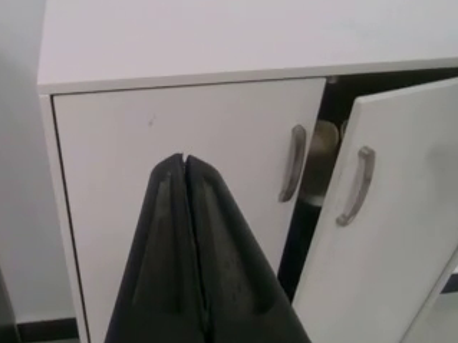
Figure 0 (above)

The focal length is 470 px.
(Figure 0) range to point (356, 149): 46.5 cm.
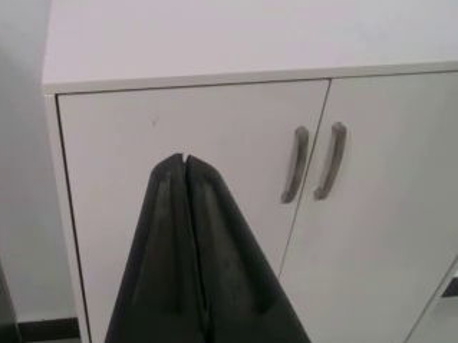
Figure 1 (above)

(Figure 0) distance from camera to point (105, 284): 51.4 cm.
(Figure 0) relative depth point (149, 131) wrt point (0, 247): -37.0 cm.
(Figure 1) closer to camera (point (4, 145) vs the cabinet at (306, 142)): The cabinet at (306, 142).
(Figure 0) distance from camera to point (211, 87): 39.9 cm.
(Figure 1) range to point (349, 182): 51.2 cm.
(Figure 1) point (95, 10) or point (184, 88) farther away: Point (95, 10).
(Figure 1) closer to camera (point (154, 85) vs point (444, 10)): Point (154, 85).
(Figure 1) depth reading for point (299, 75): 41.8 cm.
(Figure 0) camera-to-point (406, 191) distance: 53.9 cm.
